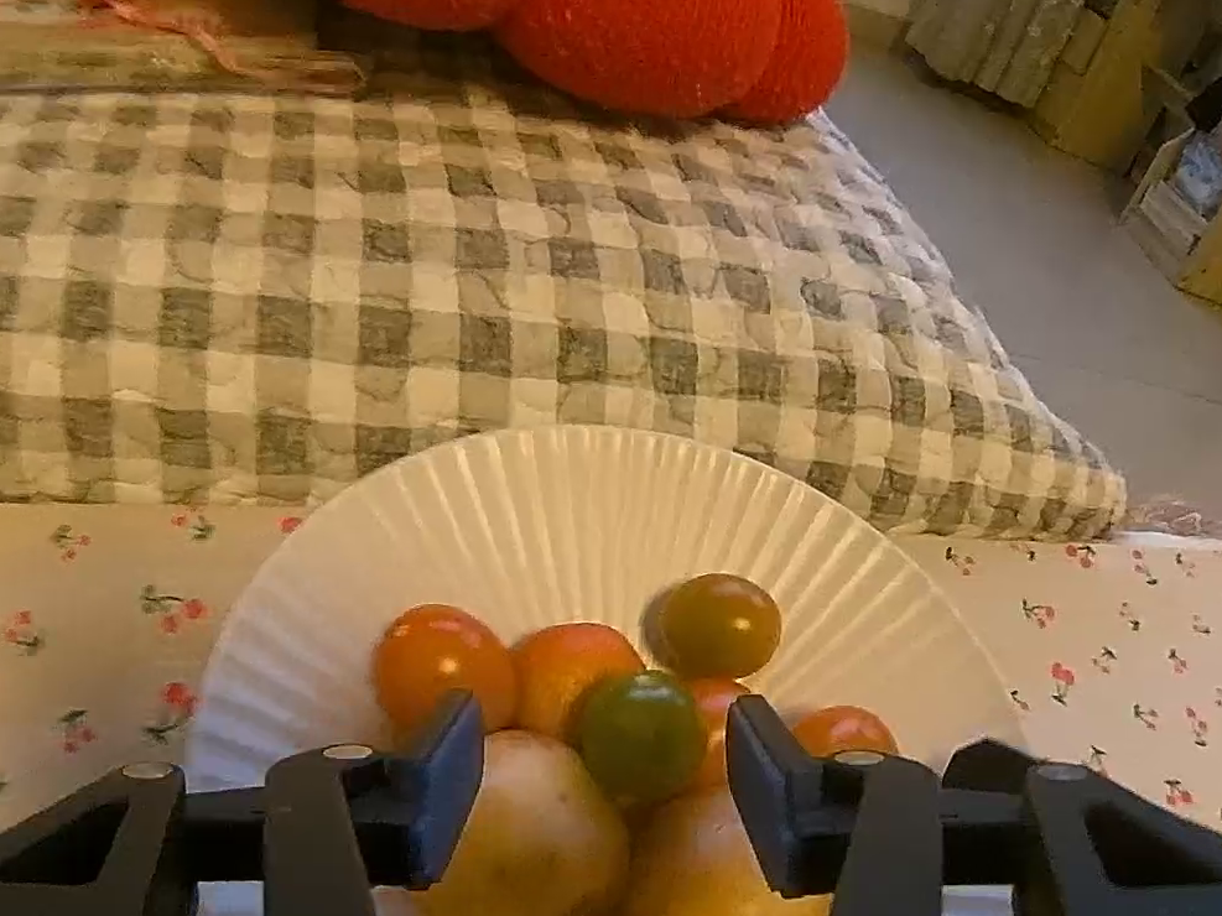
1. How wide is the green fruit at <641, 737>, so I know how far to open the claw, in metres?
0.027 metres.
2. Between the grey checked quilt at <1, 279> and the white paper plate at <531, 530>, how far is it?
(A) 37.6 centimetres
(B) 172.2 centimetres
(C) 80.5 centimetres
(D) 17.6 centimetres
D
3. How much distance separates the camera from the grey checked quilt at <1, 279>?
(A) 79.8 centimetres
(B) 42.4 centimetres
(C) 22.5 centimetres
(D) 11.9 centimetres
C
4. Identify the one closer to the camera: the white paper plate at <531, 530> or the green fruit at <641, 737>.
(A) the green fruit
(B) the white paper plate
A
